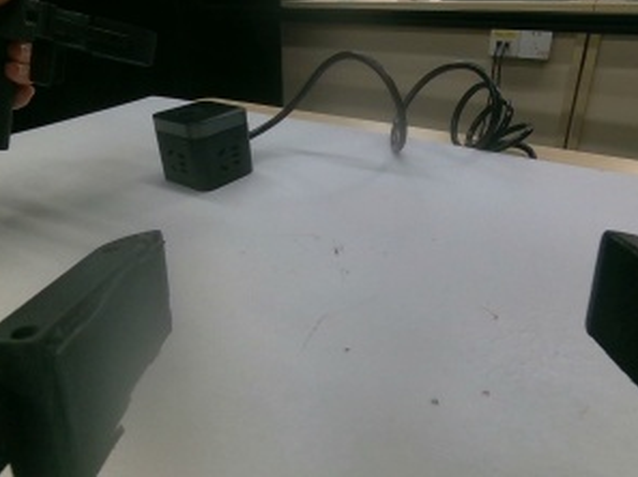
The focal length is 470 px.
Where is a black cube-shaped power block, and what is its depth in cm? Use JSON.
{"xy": [203, 127], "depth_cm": 35.5}
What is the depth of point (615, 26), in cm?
122.2
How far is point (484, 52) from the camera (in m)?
1.41
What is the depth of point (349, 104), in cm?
171.0
